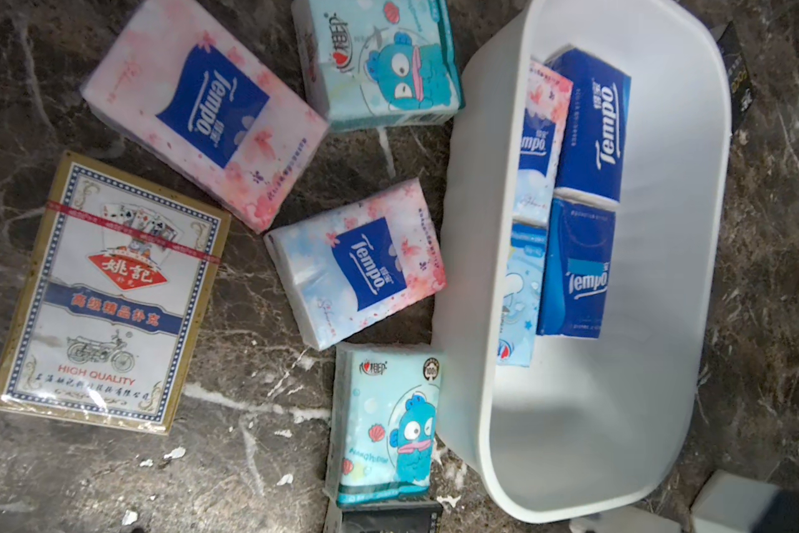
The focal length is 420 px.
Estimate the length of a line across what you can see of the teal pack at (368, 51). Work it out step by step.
Physical size ≈ 7.2 cm
Edges: (300, 57), (452, 45)
Apparent size = √((452 - 300)² + (57 - 45)²) = 152 px
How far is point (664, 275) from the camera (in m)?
0.266
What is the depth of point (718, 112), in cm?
24.0
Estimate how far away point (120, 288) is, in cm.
15.7
